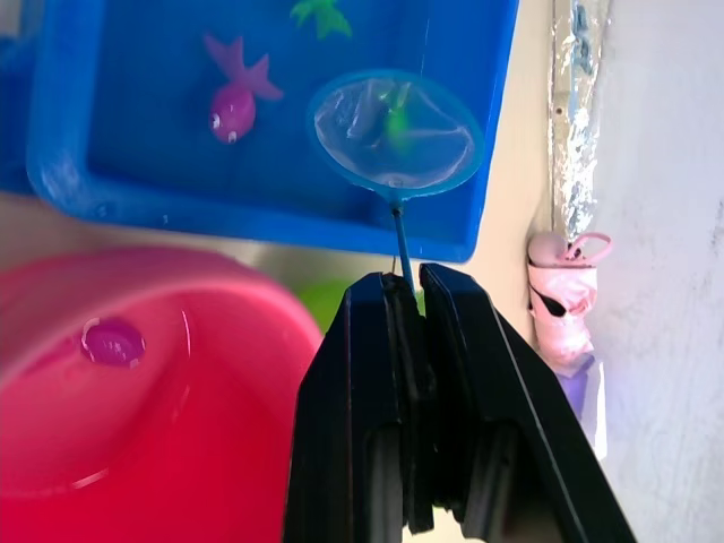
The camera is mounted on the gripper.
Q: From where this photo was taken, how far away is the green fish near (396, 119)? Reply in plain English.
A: Roughly 19.0 centimeters from the viewpoint.
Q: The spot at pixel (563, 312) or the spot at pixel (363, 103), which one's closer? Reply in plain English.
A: Pretty sure it's the spot at pixel (363, 103).
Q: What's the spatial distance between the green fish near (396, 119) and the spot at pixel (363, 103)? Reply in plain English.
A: Around 1.6 centimeters, point to point.
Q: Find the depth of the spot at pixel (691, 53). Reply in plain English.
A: It's 46.0 centimeters away.
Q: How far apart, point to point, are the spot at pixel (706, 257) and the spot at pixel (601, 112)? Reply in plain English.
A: They're about 19.7 centimeters apart.
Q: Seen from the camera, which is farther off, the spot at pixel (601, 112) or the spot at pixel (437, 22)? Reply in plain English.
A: It's the spot at pixel (601, 112).
